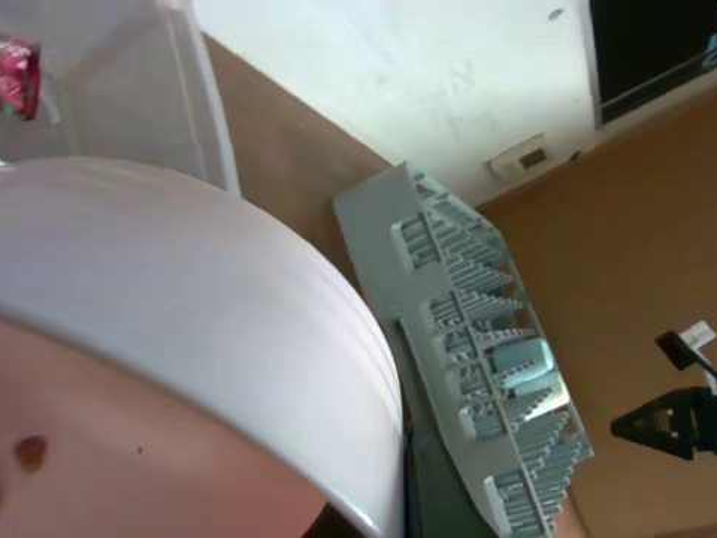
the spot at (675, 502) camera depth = 94.5 centimetres
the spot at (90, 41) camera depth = 30.6 centimetres
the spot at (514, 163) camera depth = 103.5 centimetres
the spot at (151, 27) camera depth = 28.7 centimetres
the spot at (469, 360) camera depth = 48.5 centimetres
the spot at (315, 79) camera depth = 63.7 centimetres
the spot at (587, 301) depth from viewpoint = 104.3 centimetres
